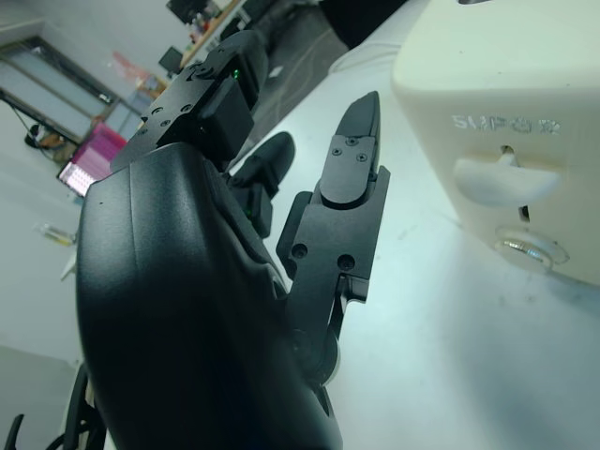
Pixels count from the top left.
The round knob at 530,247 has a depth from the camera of 133 millimeters.
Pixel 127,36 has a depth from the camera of 3407 millimeters.
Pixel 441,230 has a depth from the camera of 217 millimeters.
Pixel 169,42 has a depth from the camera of 3378 millimeters.
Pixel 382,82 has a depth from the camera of 358 millimeters.
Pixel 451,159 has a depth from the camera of 129 millimeters.
